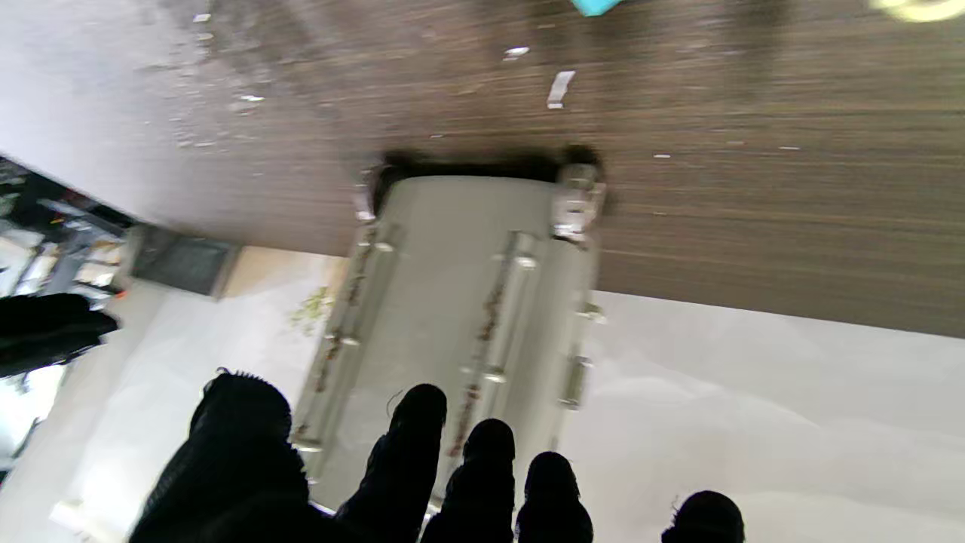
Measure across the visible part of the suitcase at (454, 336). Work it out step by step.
True size ≈ 17.2 cm
Edges: (326, 327), (580, 346)
Size in the image = √((580 - 326)² + (346 - 327)²) = 255 px
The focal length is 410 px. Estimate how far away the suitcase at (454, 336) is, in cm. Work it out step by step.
Depth = focal length × true size / size in the image = 410 × 17.2 / 255 = 27.7 cm
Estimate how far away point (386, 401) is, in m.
0.261
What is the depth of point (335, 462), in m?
0.259
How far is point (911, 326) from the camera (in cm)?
35.1
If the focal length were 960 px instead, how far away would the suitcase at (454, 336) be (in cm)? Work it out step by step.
Depth = focal length × true size / size in the image = 960 × 17.2 / 255 = 64.8 cm
